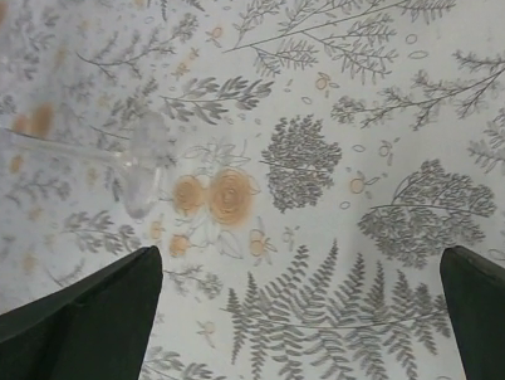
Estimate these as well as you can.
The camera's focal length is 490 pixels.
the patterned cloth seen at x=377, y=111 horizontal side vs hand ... right
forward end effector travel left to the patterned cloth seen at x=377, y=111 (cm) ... 14.5
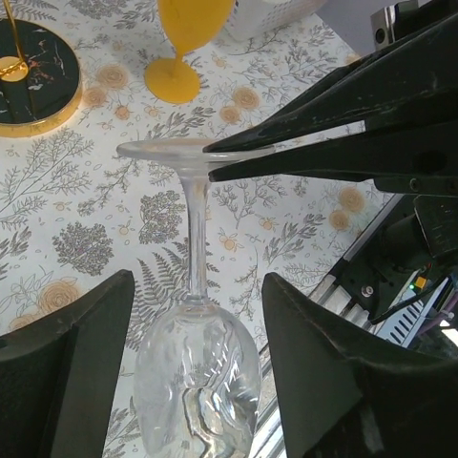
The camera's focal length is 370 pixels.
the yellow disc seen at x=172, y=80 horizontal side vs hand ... left
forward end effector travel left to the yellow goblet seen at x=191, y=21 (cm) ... 31.9
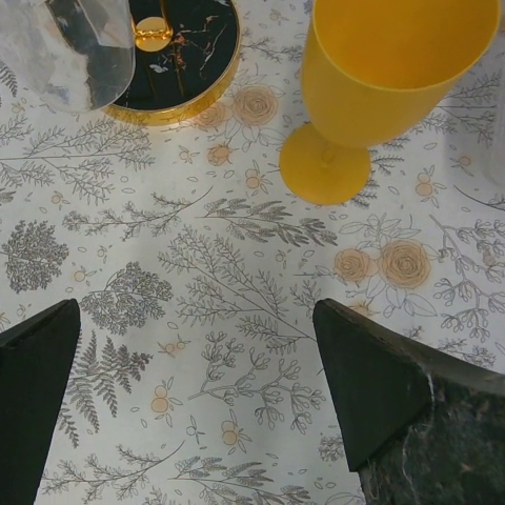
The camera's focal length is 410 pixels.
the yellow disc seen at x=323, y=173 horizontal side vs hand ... right
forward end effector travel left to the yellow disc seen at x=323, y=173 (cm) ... 19.1
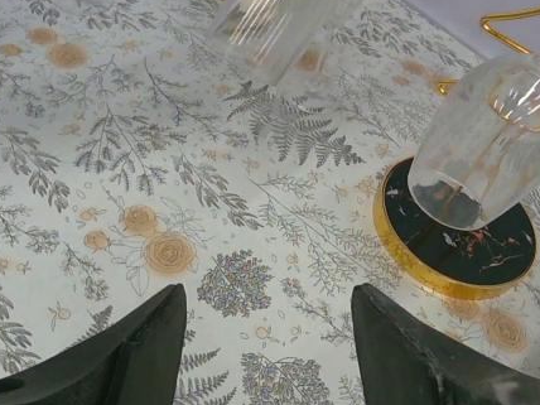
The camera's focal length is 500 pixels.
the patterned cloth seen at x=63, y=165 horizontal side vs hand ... left
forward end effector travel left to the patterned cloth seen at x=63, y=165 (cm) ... 23.5
